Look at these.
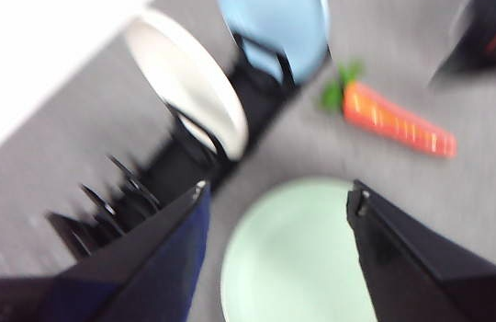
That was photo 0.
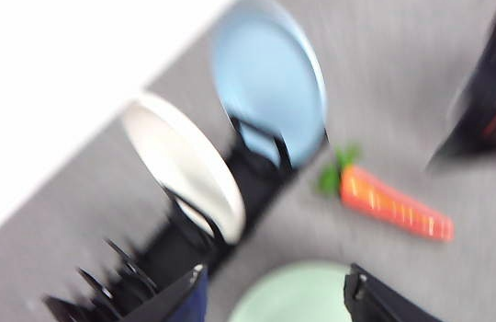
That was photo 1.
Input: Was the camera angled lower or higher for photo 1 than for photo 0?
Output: higher
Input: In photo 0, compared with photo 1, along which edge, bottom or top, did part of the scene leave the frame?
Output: top
